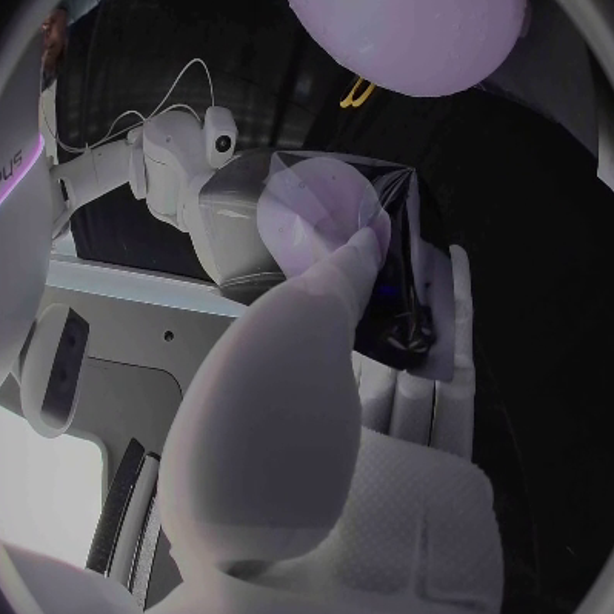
Q: Camera-wise, point 157,299 or point 136,205, which is closer?
A: point 136,205
Q: what's the real distance point 282,114 to point 157,299
Roughly is fine.
A: 134cm
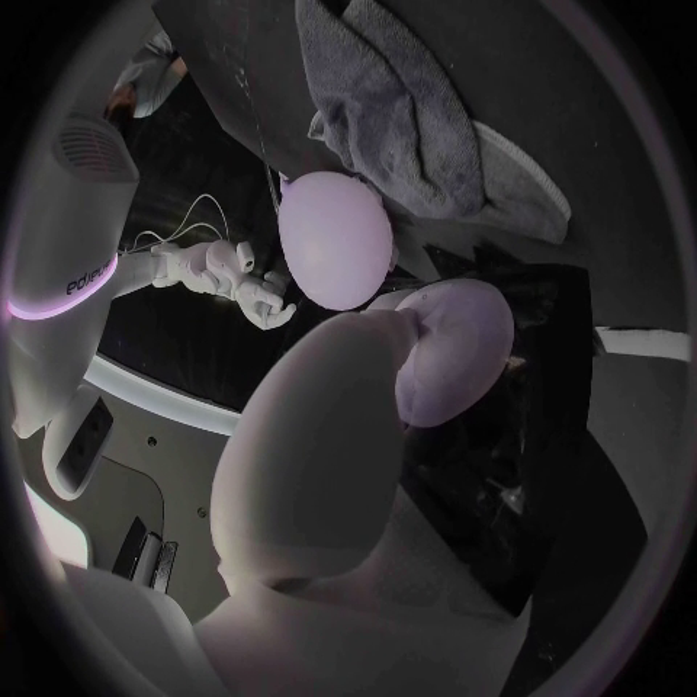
Q: Camera-wise, point 434,183 or point 238,372, which is closer?
A: point 434,183
Q: what's the real distance point 330,199 to point 238,372
Roughly is fine.
A: 163cm
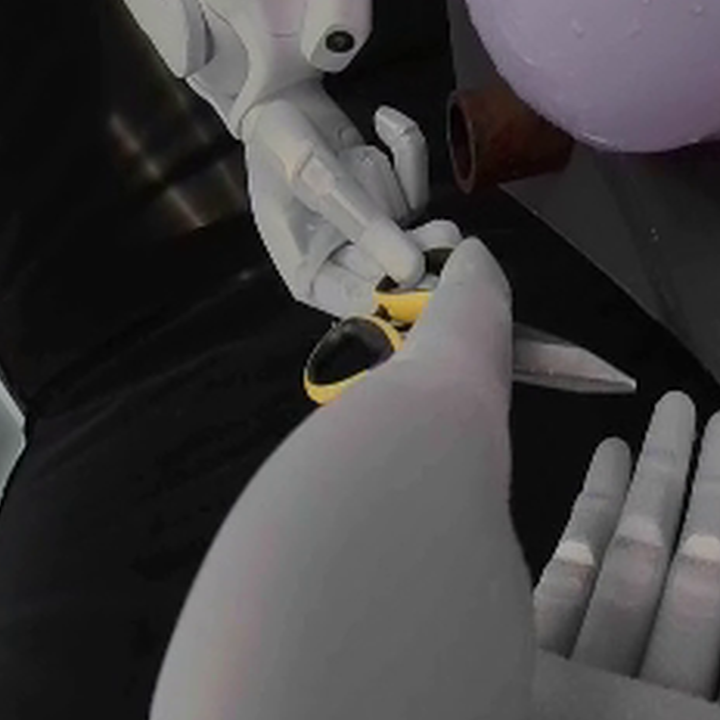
Q: Camera-wise, point 212,395 or point 107,553, which is closer?
A: point 107,553
Q: what's the real distance point 116,457 to point 212,395
Roughly is fine.
A: 33cm
